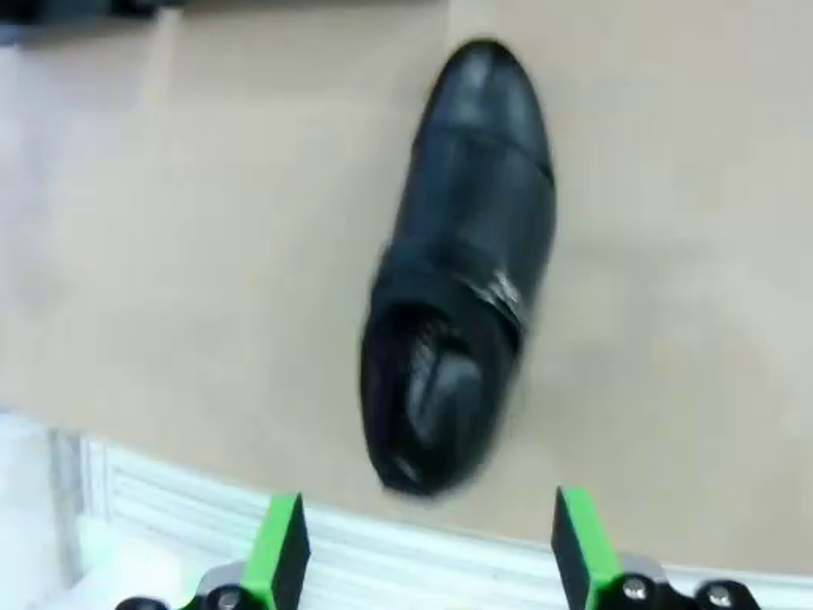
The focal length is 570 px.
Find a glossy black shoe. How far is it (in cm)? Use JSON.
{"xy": [465, 259], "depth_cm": 27.7}
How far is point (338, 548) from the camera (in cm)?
56.3
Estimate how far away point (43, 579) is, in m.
1.45
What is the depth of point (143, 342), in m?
0.42
